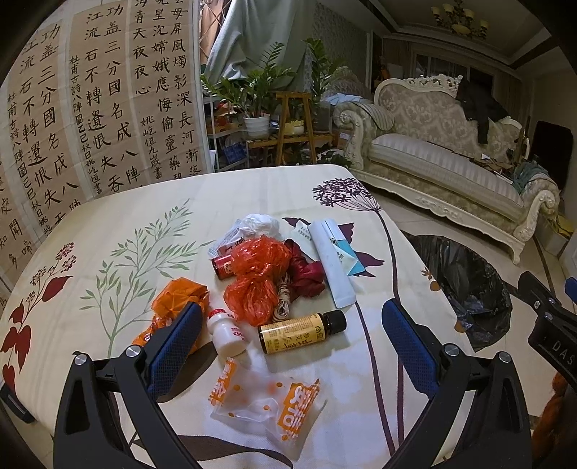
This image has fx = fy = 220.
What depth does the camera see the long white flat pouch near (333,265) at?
8.3 in
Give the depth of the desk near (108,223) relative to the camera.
12.7 in
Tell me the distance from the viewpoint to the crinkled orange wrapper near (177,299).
6.1 in
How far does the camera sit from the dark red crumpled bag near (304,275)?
7.7 in
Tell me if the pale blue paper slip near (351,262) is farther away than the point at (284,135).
no
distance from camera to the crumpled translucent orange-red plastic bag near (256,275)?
7.3 in
